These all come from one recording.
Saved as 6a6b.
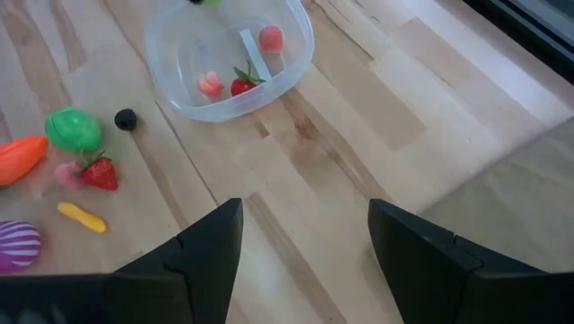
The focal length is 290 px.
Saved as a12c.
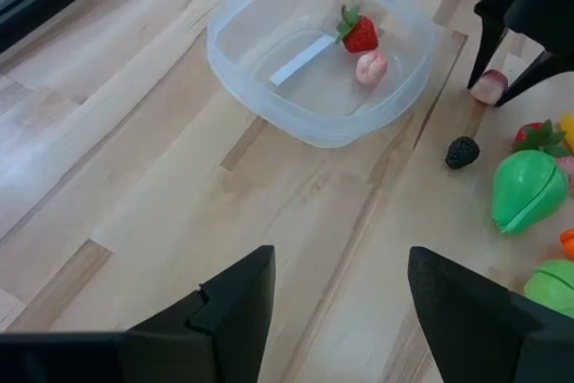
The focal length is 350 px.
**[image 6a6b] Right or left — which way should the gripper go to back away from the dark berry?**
right

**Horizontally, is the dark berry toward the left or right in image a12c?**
right

